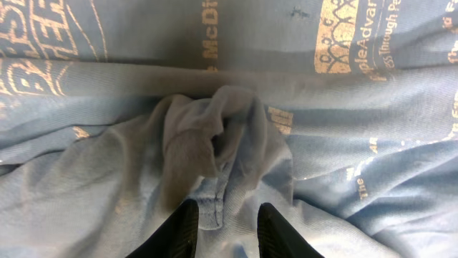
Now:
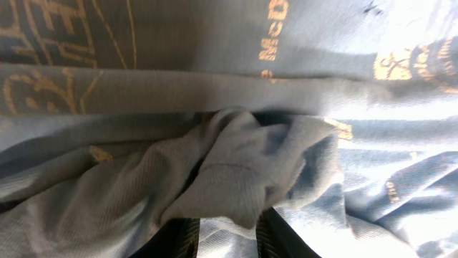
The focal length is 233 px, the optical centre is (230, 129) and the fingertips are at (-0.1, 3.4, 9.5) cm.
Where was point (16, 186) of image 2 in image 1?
[20, 151]
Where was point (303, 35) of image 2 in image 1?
[239, 37]
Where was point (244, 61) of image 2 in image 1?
[191, 59]
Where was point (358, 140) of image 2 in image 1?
[298, 126]
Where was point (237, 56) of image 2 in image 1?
[184, 55]
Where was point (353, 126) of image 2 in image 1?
[295, 114]
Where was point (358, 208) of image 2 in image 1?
[329, 205]
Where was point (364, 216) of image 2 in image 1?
[333, 212]
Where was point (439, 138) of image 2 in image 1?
[378, 125]
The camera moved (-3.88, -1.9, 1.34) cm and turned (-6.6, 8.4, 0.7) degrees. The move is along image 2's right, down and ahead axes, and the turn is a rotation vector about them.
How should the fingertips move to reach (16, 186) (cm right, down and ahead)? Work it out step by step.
Same point in image 1: (20, 151)
Lens distortion: small
Without the rotation = (20, 151) rotated by (6.6, -8.4, -0.7) degrees = (-50, 129)
Shift in x = -50 − 16 = -66 px
Pixels from centre = -50 − 230 = -280 px
Depth = (focal length × move right − pixels from centre × move ahead) / shift = (233 × (-3.88) − (-280) × 1.34) / (-66) = (-904.04 − (-375.2)) / (-66) = -528.84 / (-66) = 8.0 cm
Right of the camera = (x − centre x) × depth / focal length = (16 − 230) × 8.0 / 233 = -7.3 cm
Down from the camera = (y − centre y) × depth / focal length = (186 − 129) × 8.0 / 233 = 2.0 cm
Offset = (right, down, depth) − fingertips = (-7.3, 2.0, 8.0) − (-0.1, 3.4, 9.5) = (-7.2, -1.4, -1.5) cm
Would closing now pinch that exact spot? no
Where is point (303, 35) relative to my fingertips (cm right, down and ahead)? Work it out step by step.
Same point in image 1: (239, 37)
Lens distortion: small
Without the rotation = (239, 37) rotated by (6.6, -8.4, -0.7) degrees = (203, 4)
Shift in x = 203 − 303 = -100 px
Pixels from centre = 203 − 230 = -27 px
Depth = (focal length × move right − pixels from centre × move ahead) / shift = (233 × (-3.88) − (-27) × 1.34) / (-100) = (-904.04 − (-36.18)) / (-100) = -867.86 / (-100) = 8.7 cm
Right of the camera = (x − centre x) × depth / focal length = (303 − 230) × 8.7 / 233 = 2.7 cm
Down from the camera = (y − centre y) × depth / focal length = (35 − 129) × 8.7 / 233 = -3.5 cm
Offset = (right, down, depth) − fingertips = (2.7, -3.5, 8.7) − (-0.1, 3.4, 9.5) = (2.8, -6.9, -0.8) cm
Would closing now pinch that exact spot? no
